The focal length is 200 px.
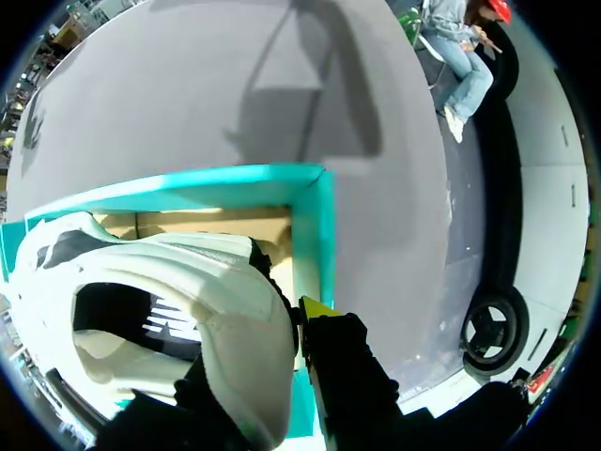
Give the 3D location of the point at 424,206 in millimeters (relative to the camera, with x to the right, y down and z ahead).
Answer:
(211, -30, 270)

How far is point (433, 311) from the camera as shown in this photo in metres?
0.302

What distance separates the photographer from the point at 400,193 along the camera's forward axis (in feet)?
0.856

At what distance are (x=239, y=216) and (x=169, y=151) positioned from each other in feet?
0.441

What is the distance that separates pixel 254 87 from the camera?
0.218 meters

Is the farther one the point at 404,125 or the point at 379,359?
the point at 379,359

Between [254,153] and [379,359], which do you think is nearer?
[254,153]

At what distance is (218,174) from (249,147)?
0.150 metres

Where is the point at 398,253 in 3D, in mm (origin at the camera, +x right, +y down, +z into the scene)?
(159, 43, 272)

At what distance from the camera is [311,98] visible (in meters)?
0.230

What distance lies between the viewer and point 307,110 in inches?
9.11

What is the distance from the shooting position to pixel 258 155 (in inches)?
9.07

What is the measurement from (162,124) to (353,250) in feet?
1.051

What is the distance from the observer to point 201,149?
0.721 ft

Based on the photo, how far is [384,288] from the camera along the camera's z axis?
0.275 metres

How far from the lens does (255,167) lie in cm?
9.8

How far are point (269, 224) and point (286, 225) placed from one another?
0.067 ft

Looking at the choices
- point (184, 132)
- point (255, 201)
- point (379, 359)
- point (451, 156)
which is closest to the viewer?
point (255, 201)

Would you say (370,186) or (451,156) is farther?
(451,156)

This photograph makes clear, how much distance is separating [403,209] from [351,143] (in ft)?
0.403

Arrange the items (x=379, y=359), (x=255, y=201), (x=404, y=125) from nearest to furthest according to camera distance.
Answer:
(x=255, y=201) < (x=404, y=125) < (x=379, y=359)

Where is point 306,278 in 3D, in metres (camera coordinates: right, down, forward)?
(0.010, 0.043, 0.155)

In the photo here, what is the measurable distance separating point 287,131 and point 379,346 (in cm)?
38.0
